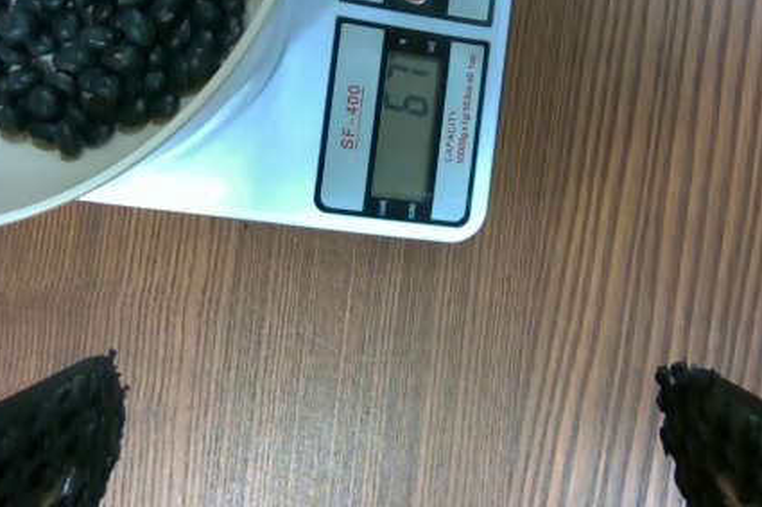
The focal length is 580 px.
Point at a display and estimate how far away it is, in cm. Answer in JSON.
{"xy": [402, 163], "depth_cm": 20.5}
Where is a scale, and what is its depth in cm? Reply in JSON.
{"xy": [343, 138], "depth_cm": 20.1}
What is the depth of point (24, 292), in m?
0.22
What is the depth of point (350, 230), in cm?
20.3
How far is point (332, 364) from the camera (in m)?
0.22
